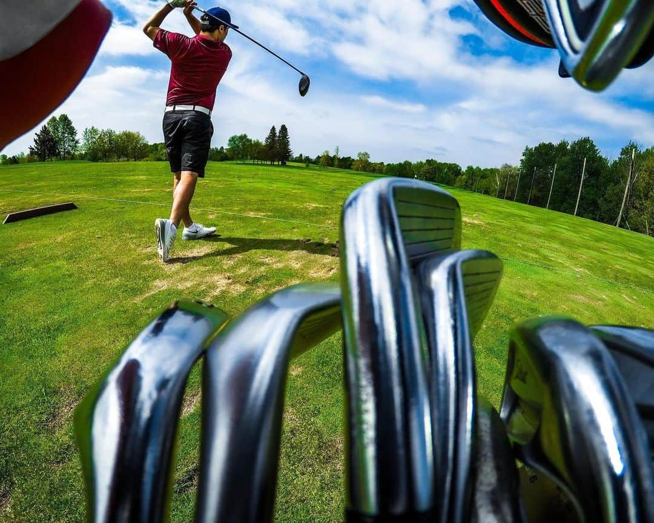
1. Is the maroon polo shirt @ 193,67 nearer to the camera than the surface at 370,216, or the other way round?
the surface at 370,216
2. Estimate how far from the lens the white sneaker @ 165,236 is. [m]
3.42 metres
3. Between the surface at 263,419 and the surface at 17,339, which is at greater depth?
the surface at 17,339
4. Range to the surface at 237,368 in m?
1.16 metres
